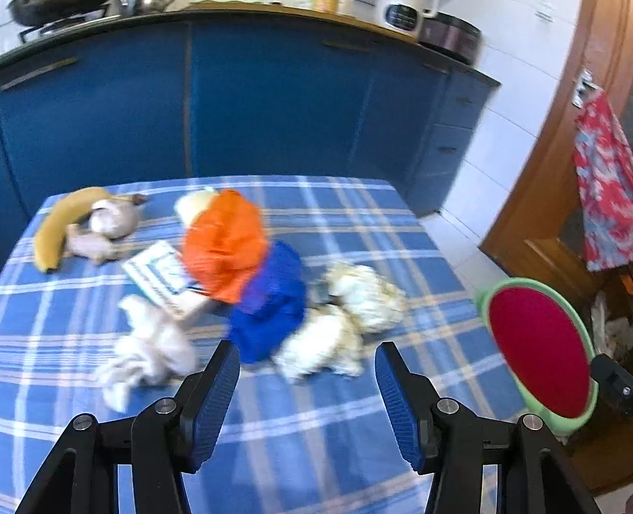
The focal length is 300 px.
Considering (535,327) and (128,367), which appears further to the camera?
(535,327)

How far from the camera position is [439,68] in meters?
0.79

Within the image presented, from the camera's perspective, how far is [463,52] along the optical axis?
37.08 inches

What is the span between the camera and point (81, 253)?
246mm

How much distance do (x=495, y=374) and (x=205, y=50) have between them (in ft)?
2.15

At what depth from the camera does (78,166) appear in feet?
1.37

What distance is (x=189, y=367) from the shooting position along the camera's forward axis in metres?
0.18

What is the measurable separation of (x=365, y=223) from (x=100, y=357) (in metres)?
0.32

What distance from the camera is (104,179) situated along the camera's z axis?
472 mm

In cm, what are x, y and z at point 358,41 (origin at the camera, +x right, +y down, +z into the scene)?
(10.5, -52.6, 58.9)

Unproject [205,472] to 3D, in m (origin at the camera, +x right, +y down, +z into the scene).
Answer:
(-0.072, 0.139, 0.148)

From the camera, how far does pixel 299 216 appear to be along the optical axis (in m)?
0.36

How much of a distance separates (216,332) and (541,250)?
54.78 inches

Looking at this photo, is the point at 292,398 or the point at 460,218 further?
the point at 460,218

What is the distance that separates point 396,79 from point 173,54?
611 millimetres

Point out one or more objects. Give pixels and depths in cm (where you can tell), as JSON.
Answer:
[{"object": "blue net", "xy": [267, 316]}, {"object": "white wad", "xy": [151, 349], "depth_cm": 16.9}, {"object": "banana", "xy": [56, 229], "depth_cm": 24.2}, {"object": "red floral cloth", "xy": [617, 200]}, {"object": "orange net", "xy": [225, 249]}, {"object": "blue checked tablecloth", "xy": [316, 463], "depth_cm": 16.8}]

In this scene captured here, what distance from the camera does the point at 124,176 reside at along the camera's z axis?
499 millimetres

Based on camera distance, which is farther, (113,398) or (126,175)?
(126,175)
